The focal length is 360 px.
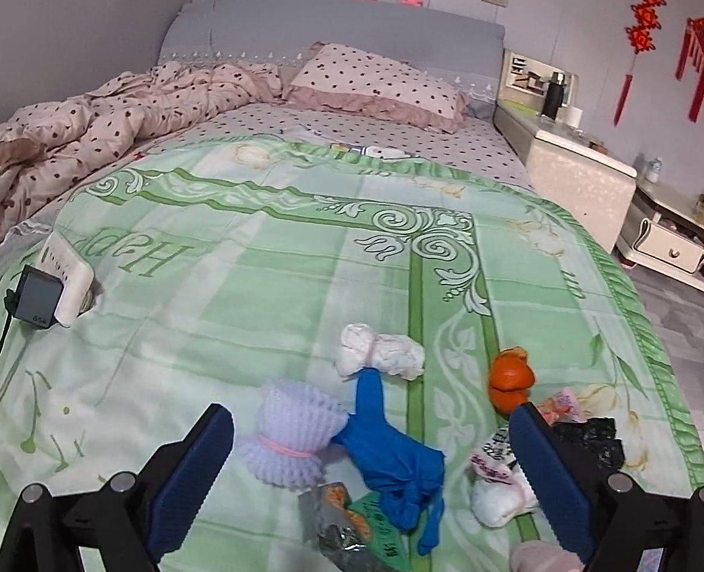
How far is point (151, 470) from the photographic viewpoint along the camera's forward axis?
6.8cm

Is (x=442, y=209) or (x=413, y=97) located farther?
(x=413, y=97)

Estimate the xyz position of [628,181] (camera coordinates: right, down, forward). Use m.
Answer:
(0.990, -0.396, 0.997)

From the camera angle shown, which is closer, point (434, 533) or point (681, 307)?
point (434, 533)

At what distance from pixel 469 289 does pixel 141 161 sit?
0.68 meters

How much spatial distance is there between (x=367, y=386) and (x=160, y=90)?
1.55 m

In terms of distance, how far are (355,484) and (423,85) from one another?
1568 mm

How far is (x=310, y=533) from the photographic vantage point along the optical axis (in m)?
0.20

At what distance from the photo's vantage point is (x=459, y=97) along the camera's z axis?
4.950 ft

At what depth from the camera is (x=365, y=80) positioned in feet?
4.59

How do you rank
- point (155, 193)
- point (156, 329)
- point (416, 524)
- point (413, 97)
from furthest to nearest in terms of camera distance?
point (413, 97)
point (155, 193)
point (156, 329)
point (416, 524)

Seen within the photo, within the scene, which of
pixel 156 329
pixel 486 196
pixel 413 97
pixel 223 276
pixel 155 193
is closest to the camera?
pixel 156 329

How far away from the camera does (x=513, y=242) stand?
1.734 ft

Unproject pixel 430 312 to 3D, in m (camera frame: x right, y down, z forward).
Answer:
(0.088, 0.029, 0.402)

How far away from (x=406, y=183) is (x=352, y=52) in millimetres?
1243

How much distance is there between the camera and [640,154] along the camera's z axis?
1818 mm

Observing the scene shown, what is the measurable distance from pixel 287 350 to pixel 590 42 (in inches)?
98.15

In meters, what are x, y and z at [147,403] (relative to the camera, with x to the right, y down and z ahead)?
(-0.178, 0.099, 0.267)

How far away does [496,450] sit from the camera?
245 millimetres

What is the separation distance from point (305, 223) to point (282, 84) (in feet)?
4.19

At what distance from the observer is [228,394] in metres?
0.29

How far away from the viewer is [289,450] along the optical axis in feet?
0.74

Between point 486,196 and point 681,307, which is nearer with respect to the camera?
point 486,196
